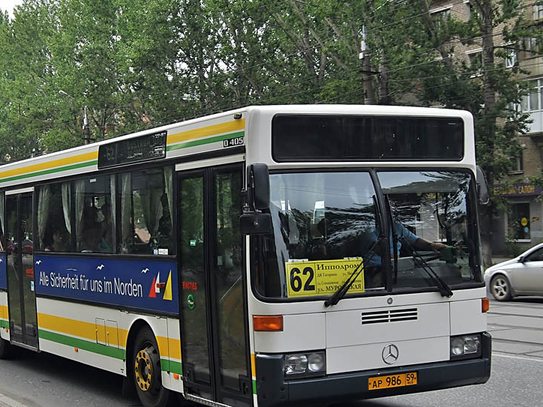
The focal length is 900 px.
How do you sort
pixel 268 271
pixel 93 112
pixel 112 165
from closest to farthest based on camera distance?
pixel 268 271 → pixel 112 165 → pixel 93 112

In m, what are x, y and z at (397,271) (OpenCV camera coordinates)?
(1.05, 0.57, 7.55)

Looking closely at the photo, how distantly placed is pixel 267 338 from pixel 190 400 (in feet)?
5.20

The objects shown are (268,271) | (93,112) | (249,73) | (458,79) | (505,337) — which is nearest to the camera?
(268,271)

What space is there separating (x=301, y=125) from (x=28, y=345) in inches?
260

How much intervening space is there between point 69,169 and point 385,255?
505cm

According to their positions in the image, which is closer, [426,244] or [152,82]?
[426,244]

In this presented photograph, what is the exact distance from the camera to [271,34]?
42.8 metres

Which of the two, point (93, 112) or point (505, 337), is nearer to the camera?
point (505, 337)

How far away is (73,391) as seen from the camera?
10.8m

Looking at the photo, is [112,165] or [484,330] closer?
[484,330]

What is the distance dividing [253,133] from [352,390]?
2219mm

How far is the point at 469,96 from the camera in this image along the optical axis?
3527 cm

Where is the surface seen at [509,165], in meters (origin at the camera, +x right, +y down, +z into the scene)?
(9.00, -1.44, 34.55)

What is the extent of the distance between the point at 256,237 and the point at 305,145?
0.90 m

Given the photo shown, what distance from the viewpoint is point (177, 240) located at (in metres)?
8.47

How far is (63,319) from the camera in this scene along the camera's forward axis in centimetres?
1116

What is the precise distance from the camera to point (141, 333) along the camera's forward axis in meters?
9.25

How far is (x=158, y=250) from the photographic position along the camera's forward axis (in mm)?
8822

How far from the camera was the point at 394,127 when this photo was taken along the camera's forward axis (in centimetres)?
793

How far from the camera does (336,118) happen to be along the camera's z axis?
766 cm

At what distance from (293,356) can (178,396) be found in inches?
84.4

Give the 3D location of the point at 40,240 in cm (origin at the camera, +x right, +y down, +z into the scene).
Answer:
(-309, 50, 1196)
